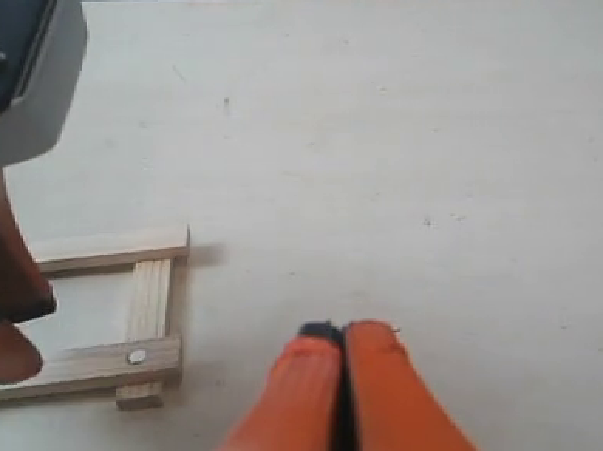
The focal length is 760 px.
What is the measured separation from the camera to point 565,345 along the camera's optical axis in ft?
1.125

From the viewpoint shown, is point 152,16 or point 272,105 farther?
point 152,16

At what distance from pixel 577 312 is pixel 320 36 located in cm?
33.2

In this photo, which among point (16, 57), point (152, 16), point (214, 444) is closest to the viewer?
point (16, 57)

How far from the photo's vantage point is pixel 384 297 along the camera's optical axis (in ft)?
1.226

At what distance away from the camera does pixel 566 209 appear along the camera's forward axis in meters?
0.416

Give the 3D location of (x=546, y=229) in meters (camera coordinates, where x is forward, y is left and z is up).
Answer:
(0.404, -0.132, -0.002)

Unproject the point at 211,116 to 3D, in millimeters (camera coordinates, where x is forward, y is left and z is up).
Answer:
(516, 61, 74)

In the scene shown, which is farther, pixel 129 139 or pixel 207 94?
pixel 207 94

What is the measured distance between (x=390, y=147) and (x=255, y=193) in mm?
92

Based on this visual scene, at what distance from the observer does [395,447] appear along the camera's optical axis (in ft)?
0.269

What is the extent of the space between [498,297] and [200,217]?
0.170 metres

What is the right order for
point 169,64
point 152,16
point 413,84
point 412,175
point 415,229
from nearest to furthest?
point 415,229
point 412,175
point 413,84
point 169,64
point 152,16

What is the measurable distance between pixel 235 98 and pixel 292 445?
18.34 inches

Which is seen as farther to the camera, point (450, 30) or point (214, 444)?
point (450, 30)

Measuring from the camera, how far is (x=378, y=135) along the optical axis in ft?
1.591

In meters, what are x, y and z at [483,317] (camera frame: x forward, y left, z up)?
(0.359, -0.086, -0.043)

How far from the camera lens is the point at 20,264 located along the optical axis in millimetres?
255

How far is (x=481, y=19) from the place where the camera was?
1.994 ft

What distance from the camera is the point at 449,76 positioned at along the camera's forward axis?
539 mm

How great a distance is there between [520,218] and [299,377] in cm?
33.7

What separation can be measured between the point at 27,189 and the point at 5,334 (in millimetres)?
217

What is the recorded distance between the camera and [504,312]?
361mm
